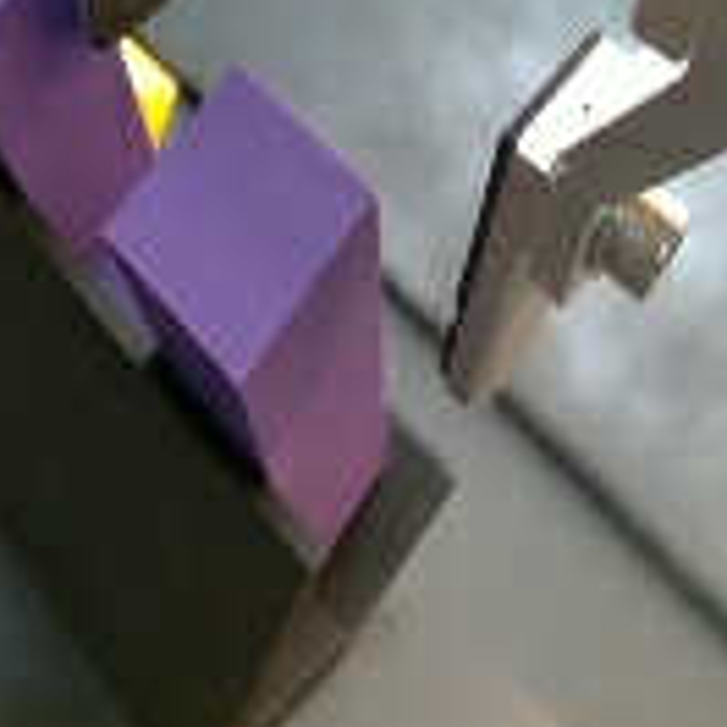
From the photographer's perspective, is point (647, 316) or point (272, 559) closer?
point (272, 559)

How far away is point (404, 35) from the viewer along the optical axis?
0.43m

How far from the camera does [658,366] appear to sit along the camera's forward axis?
1.225 ft

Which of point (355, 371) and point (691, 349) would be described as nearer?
point (355, 371)

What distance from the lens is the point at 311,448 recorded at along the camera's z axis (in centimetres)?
15.9

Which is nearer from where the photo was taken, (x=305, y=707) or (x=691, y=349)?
(x=305, y=707)

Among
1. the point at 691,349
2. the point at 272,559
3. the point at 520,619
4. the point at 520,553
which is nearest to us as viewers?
the point at 272,559

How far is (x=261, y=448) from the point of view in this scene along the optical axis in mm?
139

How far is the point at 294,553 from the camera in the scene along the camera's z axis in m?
0.14

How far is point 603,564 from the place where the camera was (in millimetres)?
328

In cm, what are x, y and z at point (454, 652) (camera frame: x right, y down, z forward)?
(2.4, 5.9, 24.1)

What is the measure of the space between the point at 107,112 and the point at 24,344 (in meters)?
0.04

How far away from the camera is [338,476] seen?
18.5 cm

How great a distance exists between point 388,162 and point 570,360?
0.10 meters

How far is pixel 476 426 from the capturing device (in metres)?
0.35

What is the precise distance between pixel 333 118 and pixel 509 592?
0.669ft

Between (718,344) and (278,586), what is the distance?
0.28 meters

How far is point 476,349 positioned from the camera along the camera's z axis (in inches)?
4.97

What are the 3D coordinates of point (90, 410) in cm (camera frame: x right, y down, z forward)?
(-5.2, 0.7, 16.0)

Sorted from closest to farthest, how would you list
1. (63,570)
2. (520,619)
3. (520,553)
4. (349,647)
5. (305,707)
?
(63,570) → (305,707) → (349,647) → (520,619) → (520,553)

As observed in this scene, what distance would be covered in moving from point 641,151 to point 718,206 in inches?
12.72

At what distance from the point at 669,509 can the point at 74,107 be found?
0.27m

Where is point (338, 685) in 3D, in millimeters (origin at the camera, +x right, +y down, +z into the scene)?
(-6, 57, 207)
